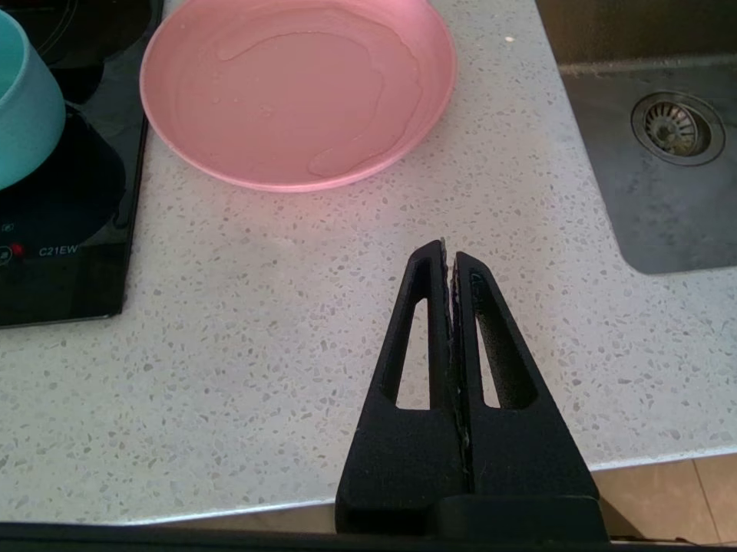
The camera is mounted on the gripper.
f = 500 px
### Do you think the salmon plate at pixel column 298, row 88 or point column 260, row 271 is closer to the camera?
point column 260, row 271

